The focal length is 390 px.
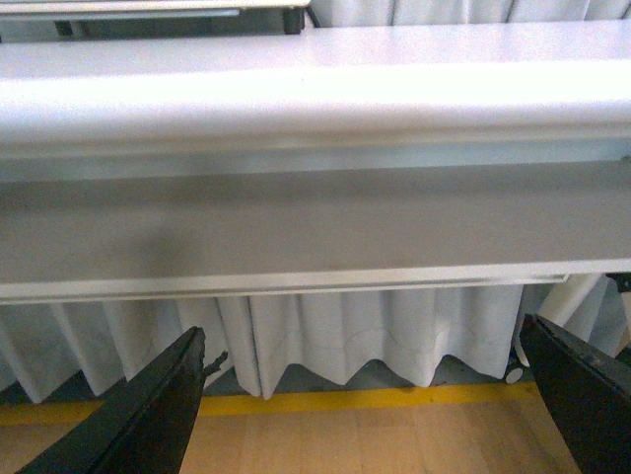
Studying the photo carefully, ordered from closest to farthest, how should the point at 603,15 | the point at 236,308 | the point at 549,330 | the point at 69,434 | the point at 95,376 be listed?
1. the point at 69,434
2. the point at 549,330
3. the point at 603,15
4. the point at 236,308
5. the point at 95,376

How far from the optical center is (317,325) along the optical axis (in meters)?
0.79

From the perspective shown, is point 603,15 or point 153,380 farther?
point 603,15

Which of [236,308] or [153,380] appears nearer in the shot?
[153,380]

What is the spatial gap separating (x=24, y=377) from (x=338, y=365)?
0.64m

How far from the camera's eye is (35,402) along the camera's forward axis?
0.80 metres

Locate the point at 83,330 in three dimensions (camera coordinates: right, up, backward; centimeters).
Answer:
(-46.6, -17.7, -78.0)

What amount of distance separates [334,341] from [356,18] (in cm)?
57.9

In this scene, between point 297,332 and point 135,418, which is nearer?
point 135,418

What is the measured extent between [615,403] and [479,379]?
90.0 centimetres

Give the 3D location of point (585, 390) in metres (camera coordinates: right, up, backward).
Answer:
(0.053, -0.029, -0.077)

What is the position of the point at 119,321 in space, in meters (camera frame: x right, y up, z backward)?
(-0.379, -0.153, -0.753)

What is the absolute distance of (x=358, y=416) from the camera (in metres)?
0.83

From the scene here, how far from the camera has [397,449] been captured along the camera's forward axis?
30.91 inches

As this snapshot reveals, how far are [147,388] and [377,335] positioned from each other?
0.79 m

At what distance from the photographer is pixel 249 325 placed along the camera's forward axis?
2.502ft

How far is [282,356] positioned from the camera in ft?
2.67

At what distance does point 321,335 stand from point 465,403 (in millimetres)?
352

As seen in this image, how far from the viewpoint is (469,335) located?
824mm

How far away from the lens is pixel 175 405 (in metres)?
0.08

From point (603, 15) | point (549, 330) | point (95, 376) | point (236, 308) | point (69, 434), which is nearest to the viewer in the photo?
point (69, 434)

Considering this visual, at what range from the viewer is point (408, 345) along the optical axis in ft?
2.61

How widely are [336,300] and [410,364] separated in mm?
200
